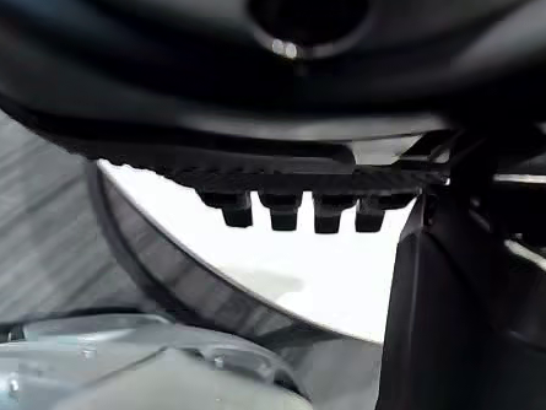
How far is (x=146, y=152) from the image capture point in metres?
0.068

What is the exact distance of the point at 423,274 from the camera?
2.23 inches

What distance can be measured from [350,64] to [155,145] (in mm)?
34

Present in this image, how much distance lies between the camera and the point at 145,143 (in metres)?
0.065

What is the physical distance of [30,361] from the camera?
0.165m

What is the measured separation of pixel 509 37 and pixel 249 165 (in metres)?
0.044

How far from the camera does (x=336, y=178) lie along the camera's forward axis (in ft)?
0.250

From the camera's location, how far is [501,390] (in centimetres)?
4.1

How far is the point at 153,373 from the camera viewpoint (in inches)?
5.02

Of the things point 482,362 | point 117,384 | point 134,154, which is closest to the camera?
point 482,362

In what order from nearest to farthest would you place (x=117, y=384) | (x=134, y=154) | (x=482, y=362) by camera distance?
(x=482, y=362), (x=134, y=154), (x=117, y=384)

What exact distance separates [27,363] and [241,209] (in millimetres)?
122

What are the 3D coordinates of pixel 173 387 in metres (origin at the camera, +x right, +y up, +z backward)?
(-0.033, -0.060, -0.119)

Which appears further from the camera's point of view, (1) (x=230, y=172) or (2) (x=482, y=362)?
(1) (x=230, y=172)

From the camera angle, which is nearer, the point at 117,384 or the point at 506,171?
the point at 506,171

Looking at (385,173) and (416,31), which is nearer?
(416,31)

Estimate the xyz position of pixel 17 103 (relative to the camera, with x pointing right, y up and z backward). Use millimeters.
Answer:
(-37, 15, -61)

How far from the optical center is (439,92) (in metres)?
0.049

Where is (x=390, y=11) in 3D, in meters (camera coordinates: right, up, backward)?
(0.014, 0.022, -0.044)

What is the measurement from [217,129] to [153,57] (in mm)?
13

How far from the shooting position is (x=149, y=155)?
6.8 cm

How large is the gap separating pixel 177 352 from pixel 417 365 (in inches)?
8.95

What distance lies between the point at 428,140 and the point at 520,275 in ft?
0.086
